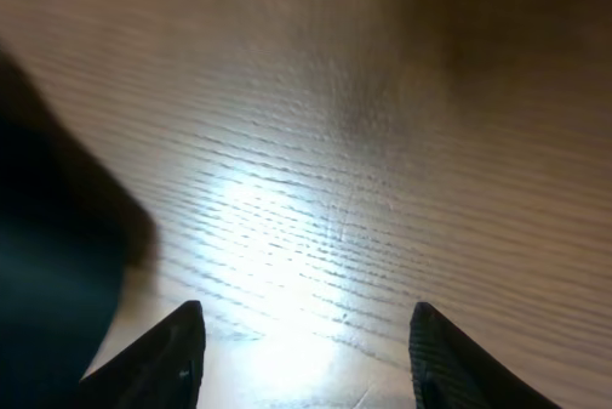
(1) Along the tool's pointing axis, how far past the tip is the dark garment at (7, 239) (cm)? Tell me briefly.
Solution: Around 7.3 centimeters forward.
(2) Lateral offset direction of the dark garment at (7, 239) relative to the TCP: left or right? Tell me briefly.
Solution: Left!
